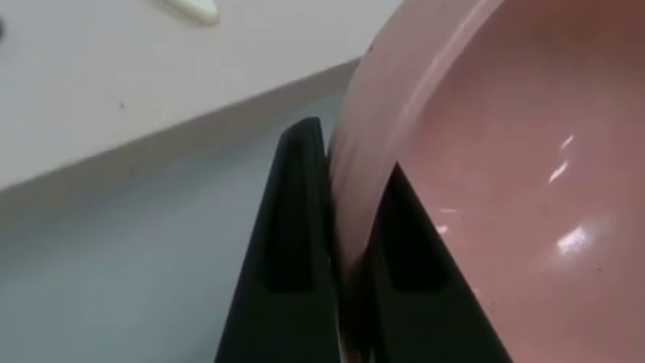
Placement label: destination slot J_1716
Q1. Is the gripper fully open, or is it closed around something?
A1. Closed around something

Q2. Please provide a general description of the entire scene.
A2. A glossy pink dish fills the right side of the view, with its rim between two dark gripper fingers. A white surface occupies the upper left, and a plain grey-blue area lies below it. Part of a small pale object is visible at the top edge.

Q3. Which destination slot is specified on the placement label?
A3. J_1716

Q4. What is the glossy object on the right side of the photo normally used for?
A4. It is normally used for holding or serving food.

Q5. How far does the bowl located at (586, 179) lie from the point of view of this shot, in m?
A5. Roughly 0.159 metres.

